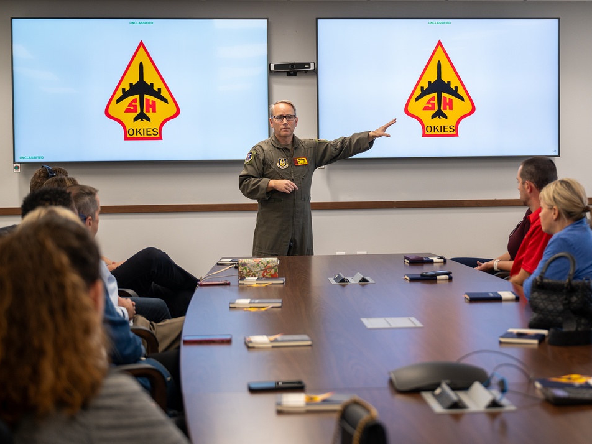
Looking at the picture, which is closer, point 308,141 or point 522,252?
point 522,252

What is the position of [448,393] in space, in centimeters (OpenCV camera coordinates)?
(35, 39, 139)

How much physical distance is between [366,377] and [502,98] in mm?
4777

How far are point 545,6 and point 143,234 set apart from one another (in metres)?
4.39

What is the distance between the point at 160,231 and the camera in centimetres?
568

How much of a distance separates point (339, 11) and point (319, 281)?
11.2 ft

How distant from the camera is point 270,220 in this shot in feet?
15.0

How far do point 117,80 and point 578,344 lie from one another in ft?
15.5

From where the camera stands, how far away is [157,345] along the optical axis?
2.57 m

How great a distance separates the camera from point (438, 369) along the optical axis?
58.5 inches

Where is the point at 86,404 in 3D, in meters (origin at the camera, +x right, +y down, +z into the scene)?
(-0.35, 0.31, 1.02)

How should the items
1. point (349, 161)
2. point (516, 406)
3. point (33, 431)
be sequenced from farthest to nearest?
point (349, 161) → point (516, 406) → point (33, 431)

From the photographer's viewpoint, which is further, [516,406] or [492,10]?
[492,10]

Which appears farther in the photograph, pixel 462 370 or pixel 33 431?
pixel 462 370

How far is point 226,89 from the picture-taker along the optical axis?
5.59 metres

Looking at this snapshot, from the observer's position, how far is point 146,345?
8.49 feet

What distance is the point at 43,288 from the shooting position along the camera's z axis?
993mm

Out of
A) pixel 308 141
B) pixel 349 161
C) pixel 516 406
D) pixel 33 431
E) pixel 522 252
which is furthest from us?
pixel 349 161

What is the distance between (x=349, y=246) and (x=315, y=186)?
67 centimetres

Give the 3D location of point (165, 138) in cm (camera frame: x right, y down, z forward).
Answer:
(-121, -77, 558)

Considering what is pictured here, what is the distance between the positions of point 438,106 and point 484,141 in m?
0.55

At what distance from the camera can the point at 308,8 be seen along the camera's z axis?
5.64m

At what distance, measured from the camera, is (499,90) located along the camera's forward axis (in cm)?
574
